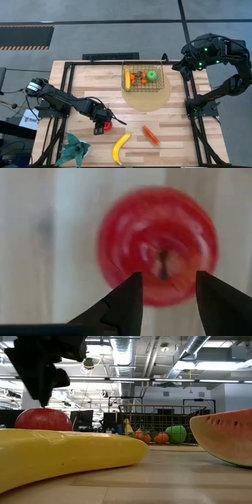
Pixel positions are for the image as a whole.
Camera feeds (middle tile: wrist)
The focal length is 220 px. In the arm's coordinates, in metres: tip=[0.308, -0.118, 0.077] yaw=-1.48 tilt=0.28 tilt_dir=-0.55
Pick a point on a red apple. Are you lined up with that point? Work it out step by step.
Red apple: pixel (157, 244)
Going straight down, the gripper lands at: (160, 271)
Offset right in the picture ≈ -0.002 m
Offset up in the picture ≈ 0.016 m
Picture right, in the arm's axes = (cos(yaw), sin(yaw)) = (cos(-1.48), sin(-1.48)) = (0.091, -0.996)
Picture up, in the arm's axes = (-sin(yaw), cos(yaw)) = (0.996, 0.091)
Move = offset right · picture right + offset up · picture up = -0.002 · (0.091, -0.996) + 0.016 · (0.996, 0.091) = (0.016, 0.003) m
New position = tip + move = (0.308, -0.118) + (0.016, 0.003) = (0.324, -0.115) m
Length of the move = √(0.016² + 0.003²) = 0.016 m
Lined up (within 0.02 m)? 0.016 < 0.02, so yes
